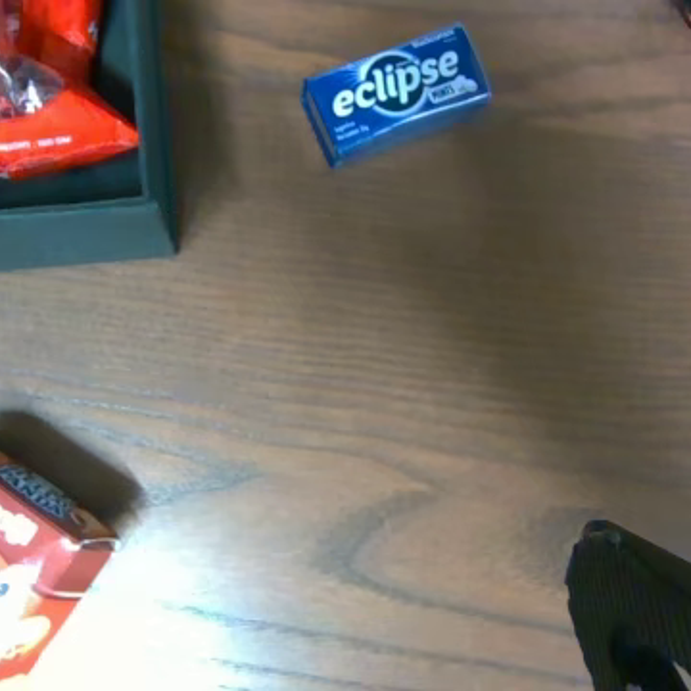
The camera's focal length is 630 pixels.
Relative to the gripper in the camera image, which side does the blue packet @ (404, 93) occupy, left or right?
right

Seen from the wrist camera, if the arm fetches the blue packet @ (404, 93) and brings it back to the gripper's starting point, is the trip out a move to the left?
no

